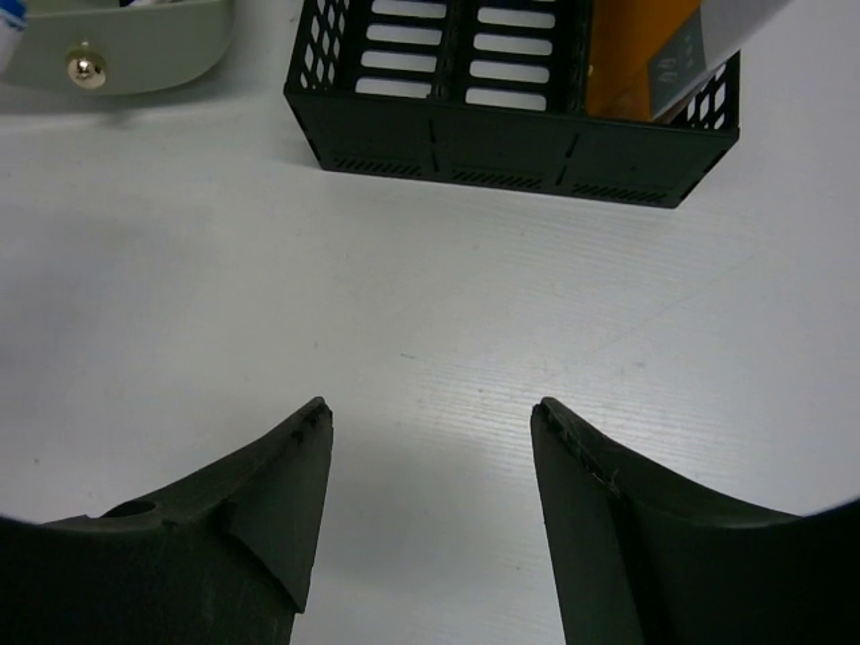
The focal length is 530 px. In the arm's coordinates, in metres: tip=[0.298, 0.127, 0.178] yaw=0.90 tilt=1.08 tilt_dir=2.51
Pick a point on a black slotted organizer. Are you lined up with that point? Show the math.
Black slotted organizer: at (398, 120)
Spot straight below the gripper: (452, 434)
Offset right in the picture ≈ -0.026 m
Offset up in the picture ≈ 0.173 m
Picture right, in the arm's axes = (cos(yaw), sin(yaw)) = (cos(0.90), sin(0.90)) = (0.622, 0.783)
Picture up, in the arm's axes = (-sin(yaw), cos(yaw)) = (-0.783, 0.622)
Move = offset right · picture right + offset up · picture up = -0.026 · (0.622, 0.783) + 0.173 · (-0.783, 0.622) = (-0.152, 0.087) m
Goal = tip + move = (0.298, 0.127) + (-0.152, 0.087) = (0.146, 0.214) m
Length of the move = √((-0.152)² + 0.087²) = 0.175 m
Lined up (within 0.02 m)? 0.175 ≥ 0.02, so no
